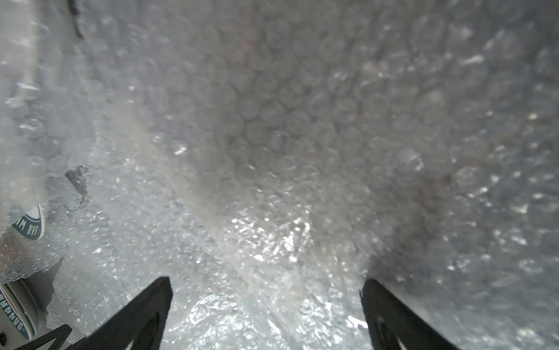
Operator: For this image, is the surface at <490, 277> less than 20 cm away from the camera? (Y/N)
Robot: Y.
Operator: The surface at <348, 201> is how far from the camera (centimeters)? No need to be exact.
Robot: Roughly 9 cm.
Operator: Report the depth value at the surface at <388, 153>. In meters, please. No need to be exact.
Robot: Roughly 0.08 m.
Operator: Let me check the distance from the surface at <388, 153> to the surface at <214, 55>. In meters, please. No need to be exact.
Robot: Roughly 0.09 m.
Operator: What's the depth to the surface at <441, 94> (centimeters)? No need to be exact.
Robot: Roughly 7 cm.
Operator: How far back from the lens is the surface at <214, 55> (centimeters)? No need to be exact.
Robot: Roughly 10 cm.
